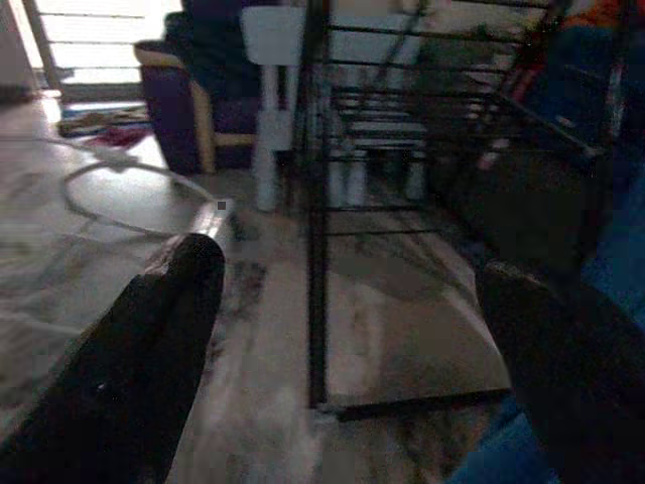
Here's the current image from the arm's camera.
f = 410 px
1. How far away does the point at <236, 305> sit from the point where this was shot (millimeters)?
Its depth is about 1051 millimeters.
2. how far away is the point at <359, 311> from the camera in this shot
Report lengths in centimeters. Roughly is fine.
Depth: 108 centimeters.
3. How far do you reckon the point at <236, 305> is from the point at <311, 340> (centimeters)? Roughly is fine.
Approximately 36 centimeters.
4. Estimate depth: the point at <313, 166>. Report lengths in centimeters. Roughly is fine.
Roughly 68 centimeters.
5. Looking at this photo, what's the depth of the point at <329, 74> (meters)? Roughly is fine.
0.63 meters from the camera.
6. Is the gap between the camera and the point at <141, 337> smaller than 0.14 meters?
yes
